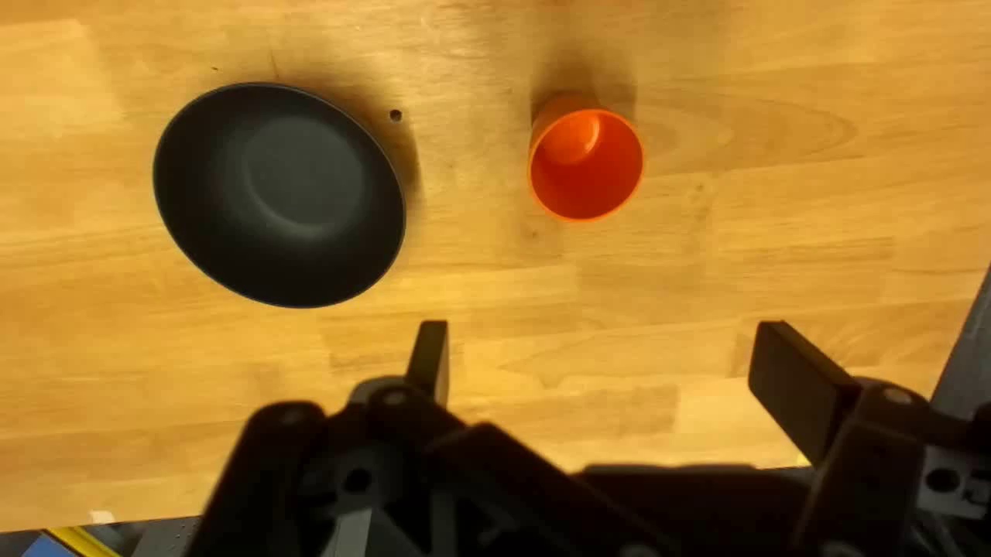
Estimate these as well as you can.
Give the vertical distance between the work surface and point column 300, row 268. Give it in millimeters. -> 26
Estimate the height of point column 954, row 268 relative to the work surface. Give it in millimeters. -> 0
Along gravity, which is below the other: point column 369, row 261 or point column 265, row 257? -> point column 265, row 257
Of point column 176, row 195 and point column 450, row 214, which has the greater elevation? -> point column 176, row 195
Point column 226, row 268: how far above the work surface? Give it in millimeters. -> 51
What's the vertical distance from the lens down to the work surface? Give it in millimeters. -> 435
